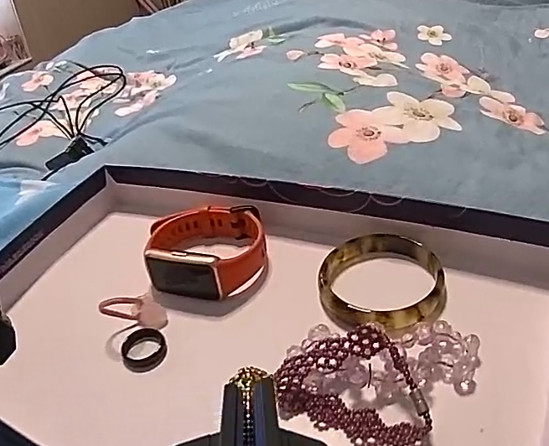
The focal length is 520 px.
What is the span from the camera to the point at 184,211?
327mm

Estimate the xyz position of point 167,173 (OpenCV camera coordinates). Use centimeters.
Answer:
(-6.9, -3.2, 32.6)

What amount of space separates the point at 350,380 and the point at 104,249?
0.185 meters

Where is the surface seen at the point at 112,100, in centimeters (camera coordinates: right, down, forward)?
(-29.6, -23.3, 90.8)

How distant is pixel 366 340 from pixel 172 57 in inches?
37.21

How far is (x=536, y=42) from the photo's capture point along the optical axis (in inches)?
32.90

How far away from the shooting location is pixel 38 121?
855mm

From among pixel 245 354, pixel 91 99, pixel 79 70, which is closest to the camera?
pixel 245 354

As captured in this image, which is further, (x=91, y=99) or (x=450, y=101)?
(x=91, y=99)

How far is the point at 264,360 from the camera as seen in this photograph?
8.72 inches

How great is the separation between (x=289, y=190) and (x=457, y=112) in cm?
33.3

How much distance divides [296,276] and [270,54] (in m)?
0.512

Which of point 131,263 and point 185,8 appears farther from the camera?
point 185,8

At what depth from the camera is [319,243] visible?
0.931 feet

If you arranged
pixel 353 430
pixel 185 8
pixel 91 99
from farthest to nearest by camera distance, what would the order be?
pixel 185 8 → pixel 91 99 → pixel 353 430

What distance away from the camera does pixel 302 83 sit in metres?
0.595

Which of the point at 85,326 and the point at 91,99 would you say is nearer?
the point at 85,326

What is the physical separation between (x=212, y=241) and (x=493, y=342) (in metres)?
0.167

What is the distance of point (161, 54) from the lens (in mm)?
1057

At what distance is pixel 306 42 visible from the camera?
73.5cm

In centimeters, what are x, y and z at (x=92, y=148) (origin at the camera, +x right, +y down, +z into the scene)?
(-26.7, -11.4, 72.6)

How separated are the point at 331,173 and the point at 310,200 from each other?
0.199m

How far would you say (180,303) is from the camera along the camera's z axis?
0.261m
